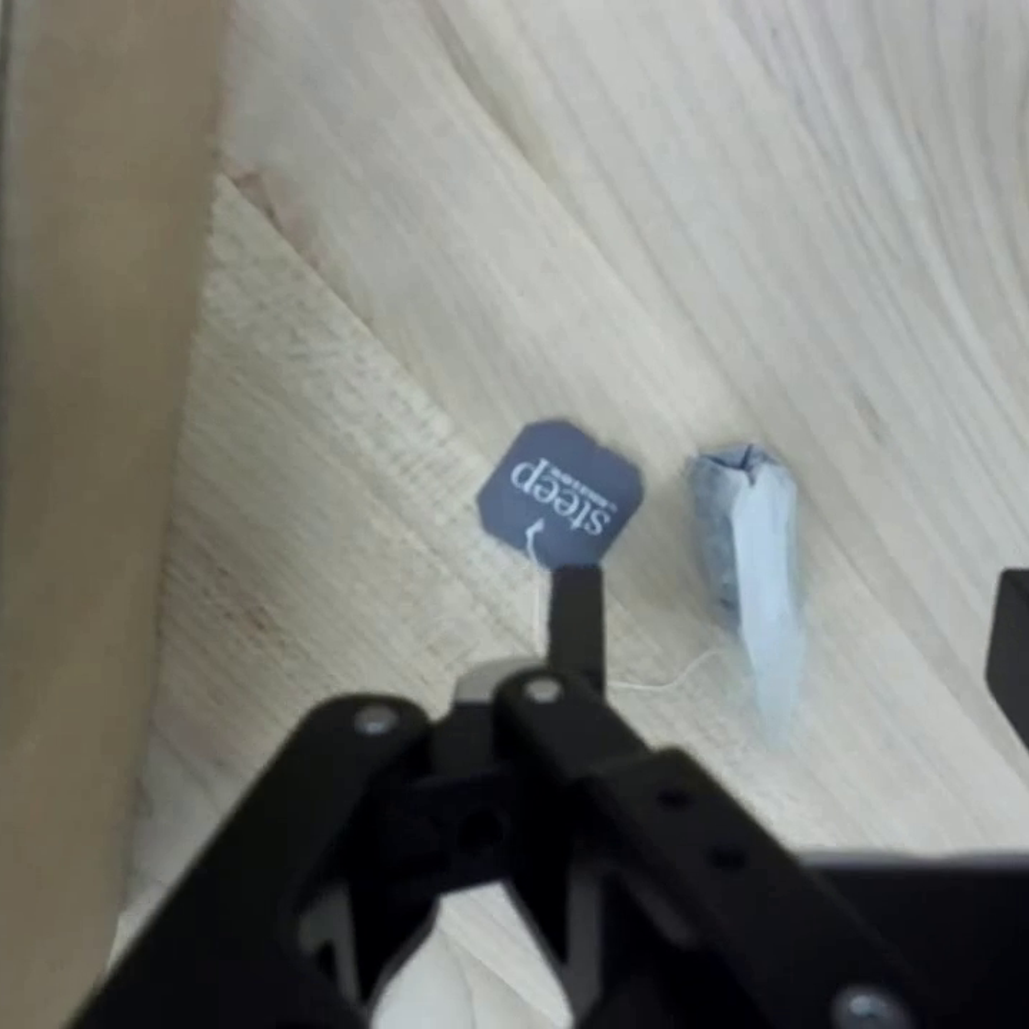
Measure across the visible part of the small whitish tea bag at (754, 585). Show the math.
Actual size ≈ 1.8 cm
Edge pixels: (712, 591), (797, 579)
Apparent size = √((797 − 712)² + (591 − 579)²) = 86 px
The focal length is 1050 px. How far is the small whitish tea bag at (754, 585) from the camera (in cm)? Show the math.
Distance from the camera = focal length × actual size / apparent size = 1050 × 1.8 / 86 = 22.0 cm
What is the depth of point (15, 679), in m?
0.14
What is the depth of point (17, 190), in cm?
10.9
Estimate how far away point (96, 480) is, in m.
0.15
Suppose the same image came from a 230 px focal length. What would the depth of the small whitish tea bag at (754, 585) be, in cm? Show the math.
Distance from the camera = focal length × actual size / apparent size = 230 × 1.8 / 86 = 4.8 cm
